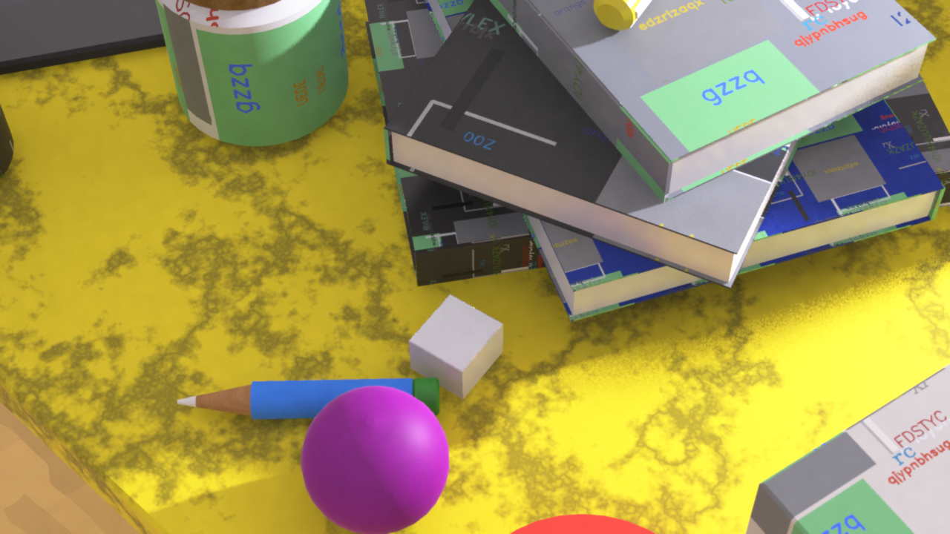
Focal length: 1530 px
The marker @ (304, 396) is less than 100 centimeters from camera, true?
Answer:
Yes
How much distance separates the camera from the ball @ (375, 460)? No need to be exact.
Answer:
About 56 centimeters
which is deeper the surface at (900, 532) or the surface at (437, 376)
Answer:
The surface at (437, 376)
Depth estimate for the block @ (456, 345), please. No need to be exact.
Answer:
About 63 centimeters
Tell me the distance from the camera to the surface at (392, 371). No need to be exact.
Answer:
About 64 centimeters
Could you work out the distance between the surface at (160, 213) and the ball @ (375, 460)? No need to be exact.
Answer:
About 20 centimeters
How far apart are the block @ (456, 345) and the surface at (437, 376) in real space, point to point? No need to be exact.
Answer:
About 2 centimeters
